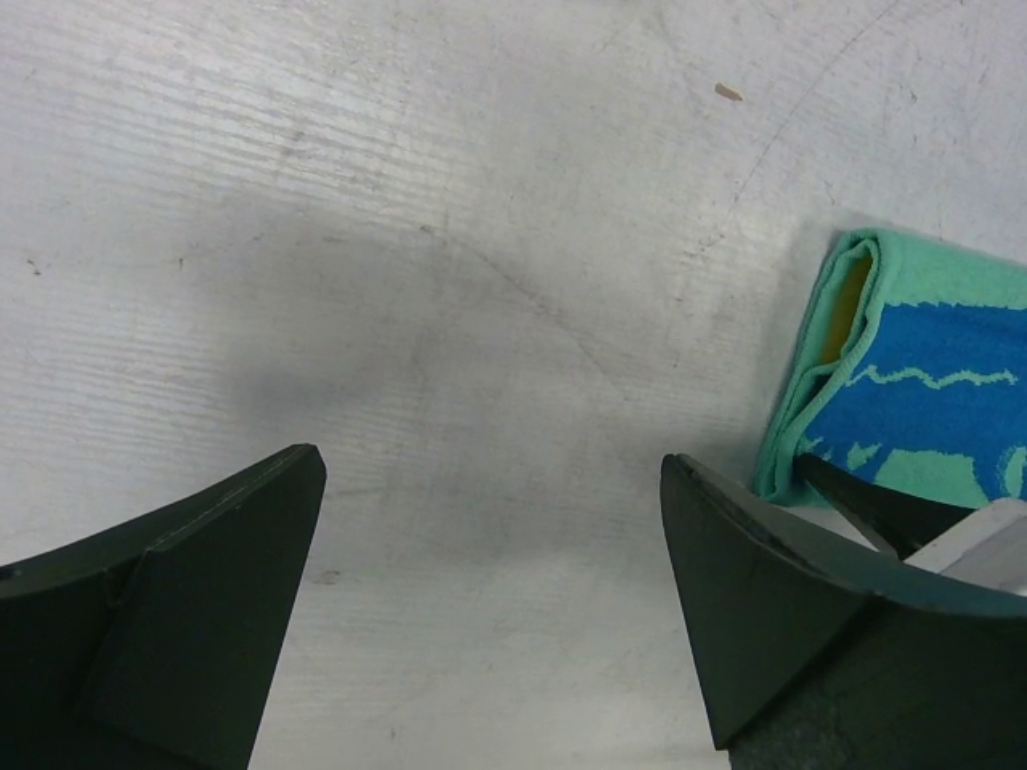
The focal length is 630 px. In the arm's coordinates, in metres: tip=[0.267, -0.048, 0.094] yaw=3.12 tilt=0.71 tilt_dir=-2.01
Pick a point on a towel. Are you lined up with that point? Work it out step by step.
Towel: at (907, 384)
Where the gripper would land if lowered vertically: (423, 387)
Error right in the picture: about 0.215 m
Error up in the picture: about -0.011 m
Picture right, in the arm's axes = (cos(yaw), sin(yaw)) = (cos(3.12), sin(3.12)) = (-1.000, 0.022)
Picture up, in the arm's axes = (-sin(yaw), cos(yaw)) = (-0.022, -1.000)
Move = error right * picture right + error up * picture up = 0.215 * (-1.000, 0.022) + (-0.011) * (-0.022, -1.000) = (-0.215, 0.016) m
New position = tip + move = (0.267, -0.048) + (-0.215, 0.016) = (0.052, -0.032) m
Distance to move = sqrt((-0.215)^2 + 0.016^2) = 0.216 m
Lined up (within 0.02 m)? 0.216 >= 0.02, so no
